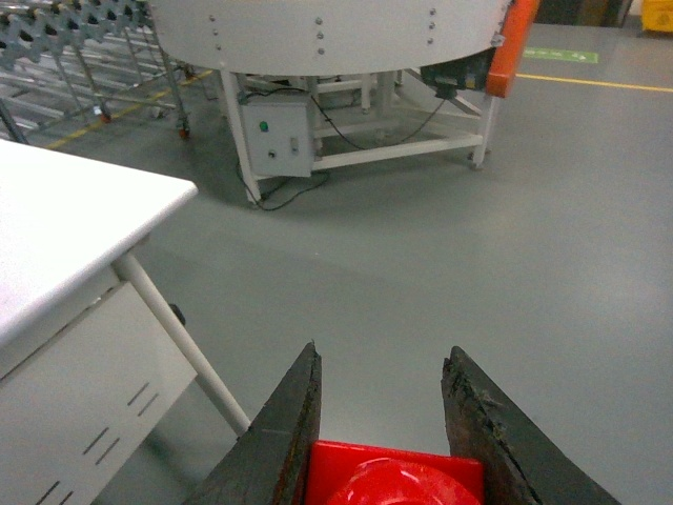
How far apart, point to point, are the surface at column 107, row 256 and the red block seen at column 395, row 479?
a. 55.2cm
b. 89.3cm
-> a. 55.2cm
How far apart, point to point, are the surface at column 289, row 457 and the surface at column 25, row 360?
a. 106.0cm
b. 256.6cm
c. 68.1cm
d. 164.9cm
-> c. 68.1cm
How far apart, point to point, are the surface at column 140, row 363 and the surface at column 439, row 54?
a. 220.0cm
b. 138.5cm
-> b. 138.5cm
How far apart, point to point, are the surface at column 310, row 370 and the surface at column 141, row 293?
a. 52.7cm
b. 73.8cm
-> b. 73.8cm
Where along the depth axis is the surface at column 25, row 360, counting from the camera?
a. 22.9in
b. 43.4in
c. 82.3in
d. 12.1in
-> a. 22.9in
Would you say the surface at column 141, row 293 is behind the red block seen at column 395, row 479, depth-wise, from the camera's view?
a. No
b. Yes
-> b. Yes
